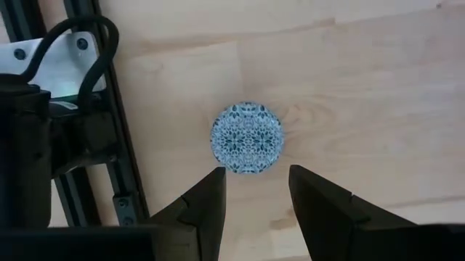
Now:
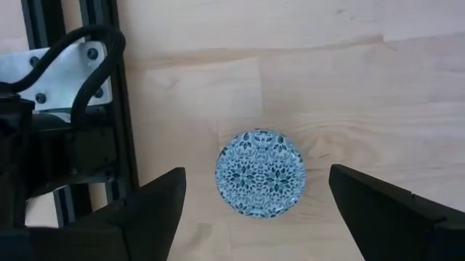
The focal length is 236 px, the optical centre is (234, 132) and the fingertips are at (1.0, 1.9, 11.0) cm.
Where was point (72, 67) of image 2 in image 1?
[62, 57]
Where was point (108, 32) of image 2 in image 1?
[95, 22]
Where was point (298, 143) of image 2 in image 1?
[274, 111]
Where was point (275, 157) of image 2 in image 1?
[259, 123]
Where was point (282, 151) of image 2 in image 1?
[265, 117]
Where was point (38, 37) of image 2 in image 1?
[19, 29]
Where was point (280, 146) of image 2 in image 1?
[262, 113]
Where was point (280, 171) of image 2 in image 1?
[264, 133]
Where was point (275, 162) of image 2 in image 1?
[260, 127]
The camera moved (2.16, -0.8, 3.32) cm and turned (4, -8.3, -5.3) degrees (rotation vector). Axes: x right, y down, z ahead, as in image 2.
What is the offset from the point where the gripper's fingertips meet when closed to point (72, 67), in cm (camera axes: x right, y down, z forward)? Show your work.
In image 1: (62, 57)
Lens distortion: small
Corrected for the turn = (62, 57) rotated by (-4, 8.3, 5.3) degrees = (118, 68)
Shift in x = 118 - 72 = 46 px
Pixels from centre = 118 - 234 = -116 px
Depth = (focal length * move right - pixels from centre * move ahead) / shift = (236 * 2.16 - (-116) * 3.32) / 46 = (509.76 - (-385.12)) / 46 = 894.88 / 46 = 19.5 cm
Right of the camera ~ -13.6 cm
Down from the camera ~ -5.5 cm
From the fingertips = (right, down, depth) - fingertips = (-13.6, -5.5, 19.5) - (1.0, 1.9, 11.0) = (-14.6, -7.4, 8.5) cm
Would the fingertips close on that exact spot? no
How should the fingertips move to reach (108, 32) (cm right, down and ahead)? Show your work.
In image 1: (95, 22)
Lens distortion: small
Corrected for the turn = (95, 22) rotated by (-4, 8.3, 5.3) degrees = (150, 38)
Shift in x = 150 - 108 = 42 px
Pixels from centre = 150 - 234 = -84 px
Depth = (focal length * move right - pixels from centre * move ahead) / shift = (236 * 2.16 - (-84) * 3.32) / 42 = (509.76 - (-278.88)) / 42 = 788.64 / 42 = 18.8 cm
Right of the camera ~ -10.2 cm
Down from the camera ~ -8.1 cm
From the fingertips = (right, down, depth) - fingertips = (-10.2, -8.1, 18.8) - (1.0, 1.9, 11.0) = (-11.2, -10.0, 7.8) cm
Would the fingertips close on that exact spot? no
